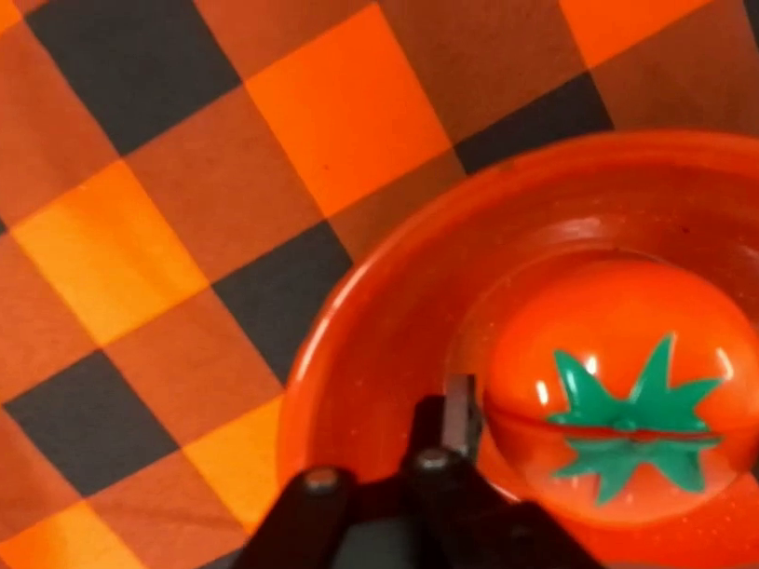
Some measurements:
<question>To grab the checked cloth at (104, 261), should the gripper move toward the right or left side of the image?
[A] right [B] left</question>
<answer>B</answer>
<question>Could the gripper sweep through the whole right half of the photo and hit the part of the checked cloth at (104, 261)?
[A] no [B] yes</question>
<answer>A</answer>
